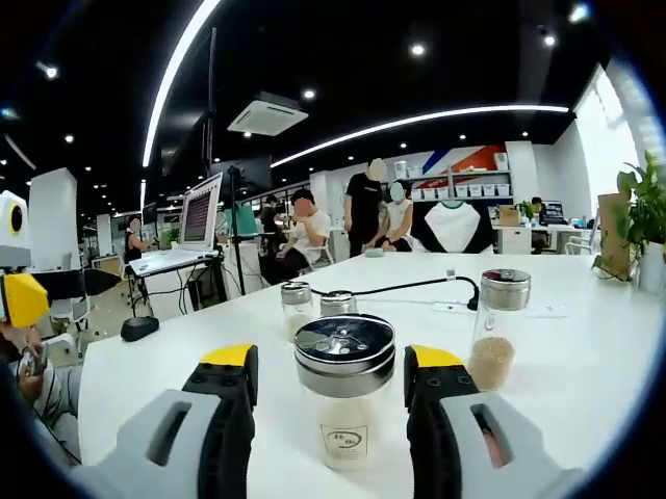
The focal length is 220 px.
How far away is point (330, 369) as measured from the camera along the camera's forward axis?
0.088 m

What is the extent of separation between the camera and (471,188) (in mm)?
3790

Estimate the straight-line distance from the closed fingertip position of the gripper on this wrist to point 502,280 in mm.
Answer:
142

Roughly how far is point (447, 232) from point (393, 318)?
86.4 cm

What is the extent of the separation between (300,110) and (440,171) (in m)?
3.524

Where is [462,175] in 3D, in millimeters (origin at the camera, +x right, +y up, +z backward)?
(2863, 1607, -3976)

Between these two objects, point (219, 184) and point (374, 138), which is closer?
point (219, 184)

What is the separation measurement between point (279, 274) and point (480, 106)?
3618 millimetres

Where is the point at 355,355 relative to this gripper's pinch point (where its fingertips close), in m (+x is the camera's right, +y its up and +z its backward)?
(-0.001, 0.008, 0.039)

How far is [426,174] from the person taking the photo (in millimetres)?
4627

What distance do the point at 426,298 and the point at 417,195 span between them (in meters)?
4.878

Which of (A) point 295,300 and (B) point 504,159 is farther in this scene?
(B) point 504,159

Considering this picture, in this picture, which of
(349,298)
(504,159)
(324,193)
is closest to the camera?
(349,298)

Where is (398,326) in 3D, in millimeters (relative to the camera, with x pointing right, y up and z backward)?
(109, -128, -332)

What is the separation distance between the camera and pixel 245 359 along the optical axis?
8.6cm

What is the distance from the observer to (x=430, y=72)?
197.2 cm

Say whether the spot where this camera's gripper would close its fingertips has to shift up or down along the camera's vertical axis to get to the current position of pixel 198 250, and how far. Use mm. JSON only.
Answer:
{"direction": "up", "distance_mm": 51}

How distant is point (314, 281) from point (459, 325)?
1.445ft

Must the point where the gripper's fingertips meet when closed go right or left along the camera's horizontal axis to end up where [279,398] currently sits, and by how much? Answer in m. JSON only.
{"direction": "left", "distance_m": 0.067}

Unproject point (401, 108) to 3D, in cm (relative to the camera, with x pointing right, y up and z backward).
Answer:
(120.8, 242.5, -309.4)

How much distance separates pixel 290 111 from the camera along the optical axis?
2.537 metres

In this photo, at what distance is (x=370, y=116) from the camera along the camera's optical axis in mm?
3454

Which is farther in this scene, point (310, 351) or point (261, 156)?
point (261, 156)

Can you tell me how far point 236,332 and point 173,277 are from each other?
1.561m

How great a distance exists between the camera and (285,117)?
2702mm

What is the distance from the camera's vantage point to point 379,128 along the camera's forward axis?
3.301 m

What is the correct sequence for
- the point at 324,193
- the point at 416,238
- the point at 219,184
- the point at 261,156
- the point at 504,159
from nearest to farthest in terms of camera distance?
the point at 219,184
the point at 416,238
the point at 261,156
the point at 504,159
the point at 324,193
